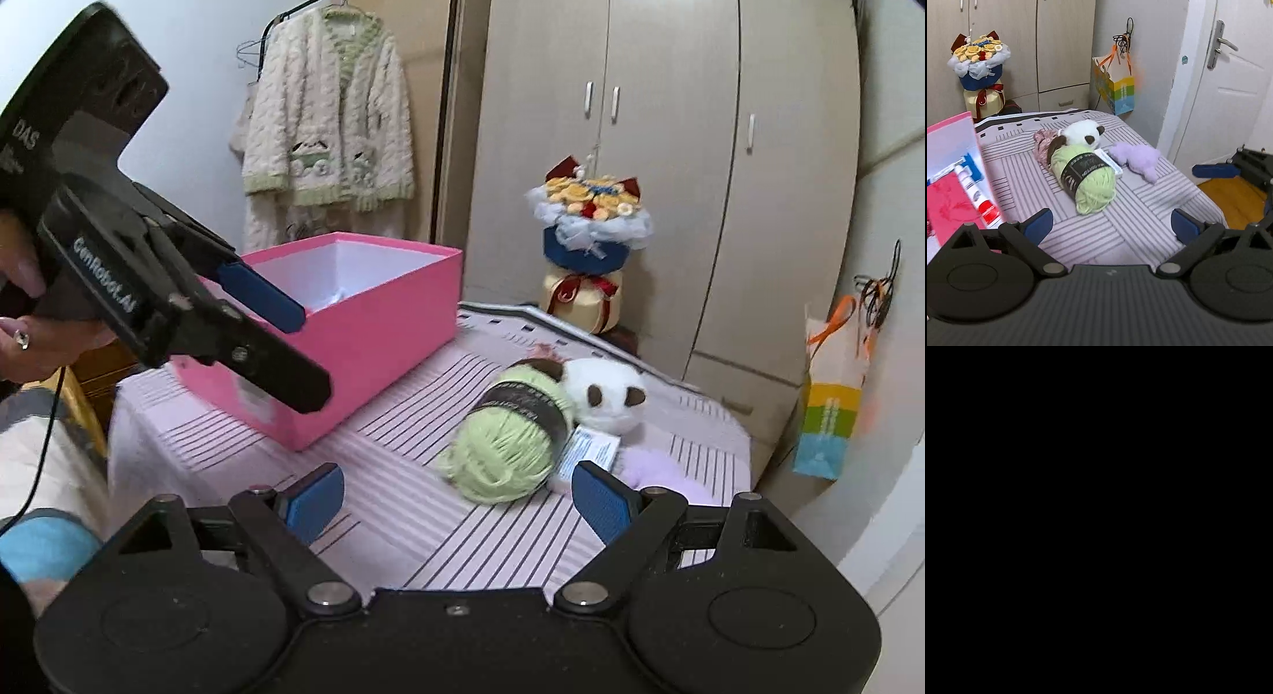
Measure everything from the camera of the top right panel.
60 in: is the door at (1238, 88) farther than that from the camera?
No
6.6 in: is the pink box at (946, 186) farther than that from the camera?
Yes
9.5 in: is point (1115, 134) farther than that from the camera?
Yes
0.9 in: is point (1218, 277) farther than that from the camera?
Yes
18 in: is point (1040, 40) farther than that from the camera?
Yes
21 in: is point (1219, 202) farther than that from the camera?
Yes
